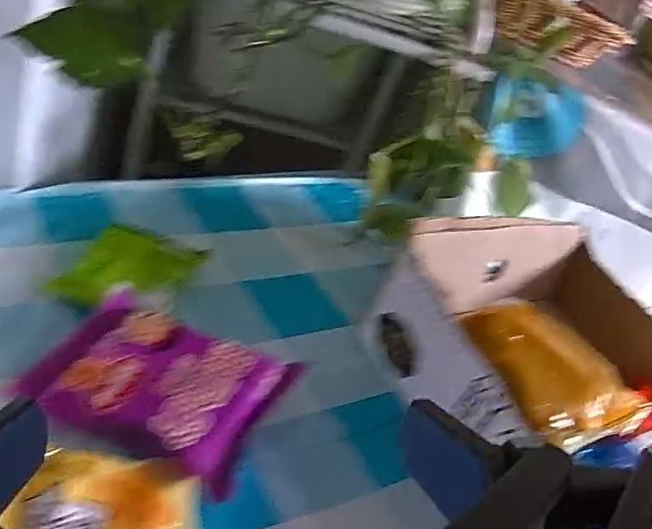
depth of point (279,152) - 75.8 cm
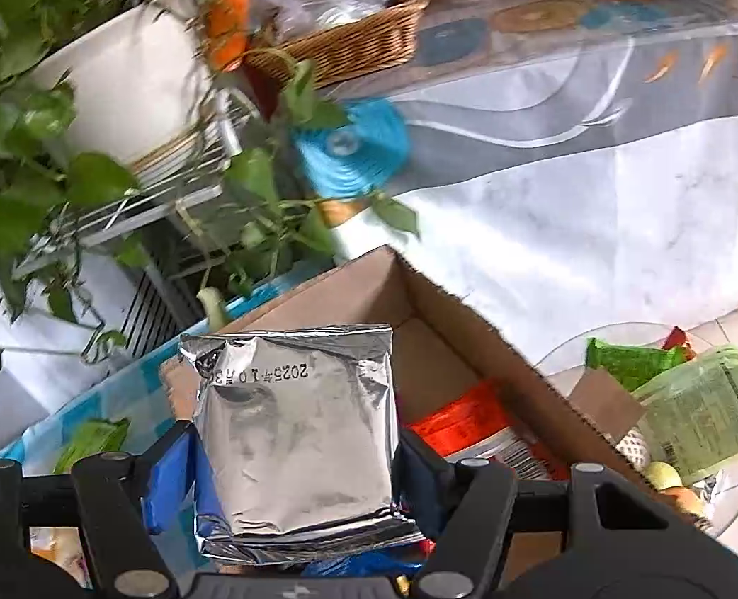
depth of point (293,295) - 37.0 cm
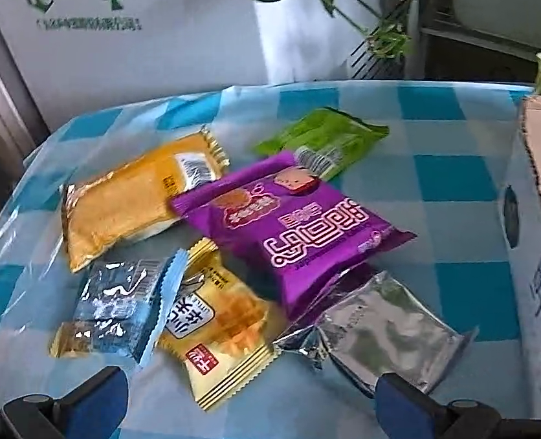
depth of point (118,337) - 23.9 cm
